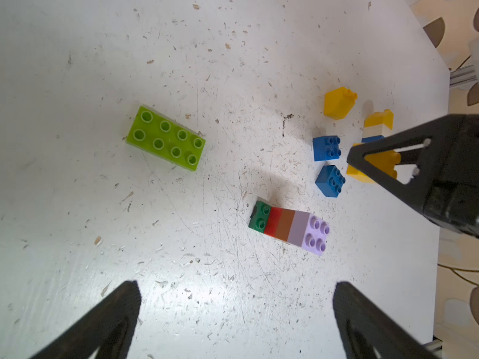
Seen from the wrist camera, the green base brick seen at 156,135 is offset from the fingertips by 7.0 centimetres left.
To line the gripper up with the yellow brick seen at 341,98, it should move 14.7 centimetres right and 5.4 centimetres up.
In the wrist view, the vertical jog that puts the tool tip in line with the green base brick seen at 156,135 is 4.1 centimetres up.
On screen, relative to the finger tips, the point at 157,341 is lower.
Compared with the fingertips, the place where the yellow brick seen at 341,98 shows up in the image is higher.
